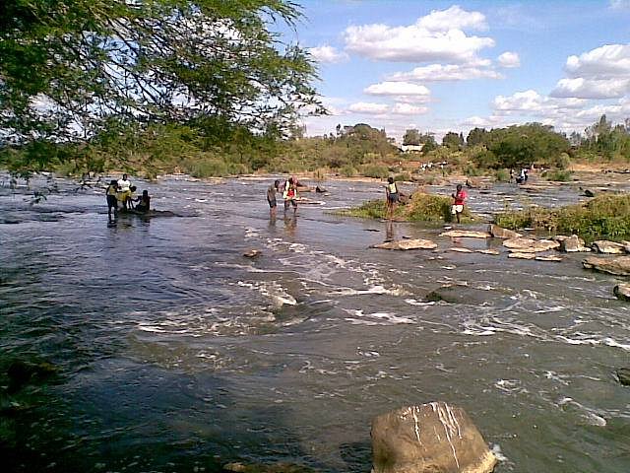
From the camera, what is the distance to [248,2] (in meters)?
6.05

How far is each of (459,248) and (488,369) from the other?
11.6 metres

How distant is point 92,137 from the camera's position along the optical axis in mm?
6051

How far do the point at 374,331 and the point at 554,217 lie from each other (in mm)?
17108

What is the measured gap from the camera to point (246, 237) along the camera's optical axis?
23.6m

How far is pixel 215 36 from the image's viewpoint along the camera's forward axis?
6.49 metres

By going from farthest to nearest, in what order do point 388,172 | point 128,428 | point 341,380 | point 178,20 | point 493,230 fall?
point 388,172 → point 493,230 → point 341,380 → point 128,428 → point 178,20

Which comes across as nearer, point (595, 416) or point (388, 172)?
point (595, 416)

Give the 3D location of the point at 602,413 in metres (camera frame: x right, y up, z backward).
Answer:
(3.72, -2.28, -8.00)

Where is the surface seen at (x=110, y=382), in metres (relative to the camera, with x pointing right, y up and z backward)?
(-2.90, -2.08, -8.80)

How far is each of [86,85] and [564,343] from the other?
8959mm

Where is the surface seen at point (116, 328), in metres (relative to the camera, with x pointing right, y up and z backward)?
(-3.68, -1.71, -11.48)

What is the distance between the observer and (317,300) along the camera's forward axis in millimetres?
13820

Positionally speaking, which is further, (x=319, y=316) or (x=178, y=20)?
(x=319, y=316)

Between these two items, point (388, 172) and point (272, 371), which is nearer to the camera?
point (272, 371)

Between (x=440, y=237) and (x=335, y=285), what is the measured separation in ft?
30.7

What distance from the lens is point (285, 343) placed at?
10633mm

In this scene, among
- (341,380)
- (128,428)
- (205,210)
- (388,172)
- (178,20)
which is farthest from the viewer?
(388,172)

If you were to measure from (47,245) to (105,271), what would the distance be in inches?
217

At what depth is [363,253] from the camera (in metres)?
19.9

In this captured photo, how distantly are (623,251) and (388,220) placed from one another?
454 inches

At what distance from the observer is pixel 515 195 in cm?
4544

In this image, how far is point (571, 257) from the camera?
19.4 metres
